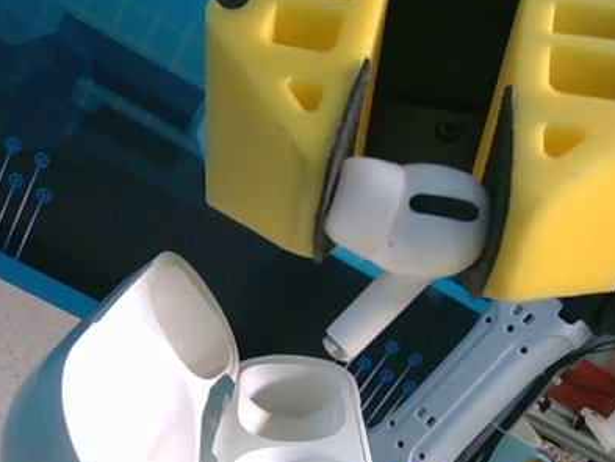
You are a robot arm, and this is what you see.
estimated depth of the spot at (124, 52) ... 68 centimeters.
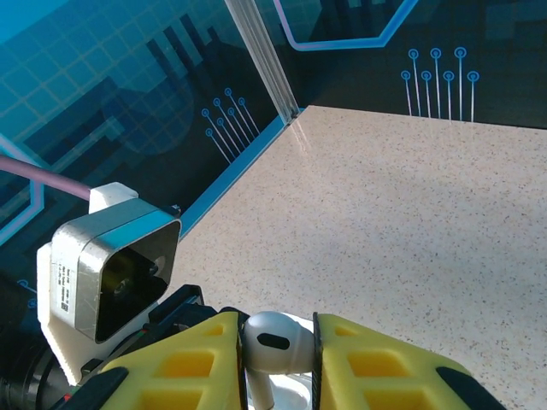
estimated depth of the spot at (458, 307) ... 39 centimeters.
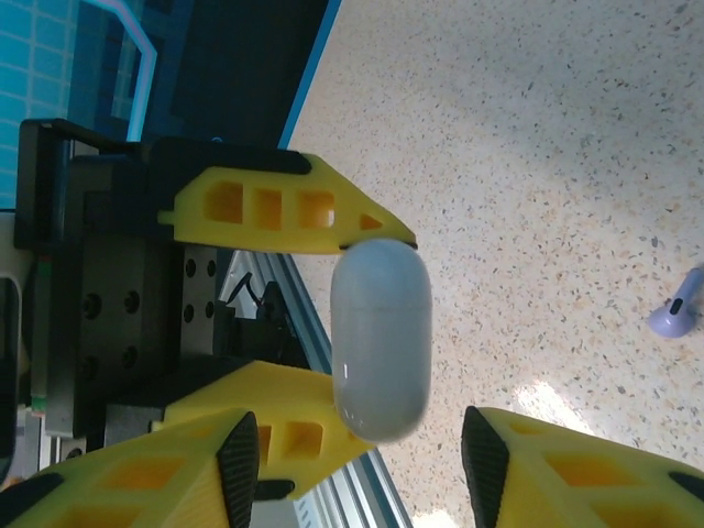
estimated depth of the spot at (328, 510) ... 42 centimeters.
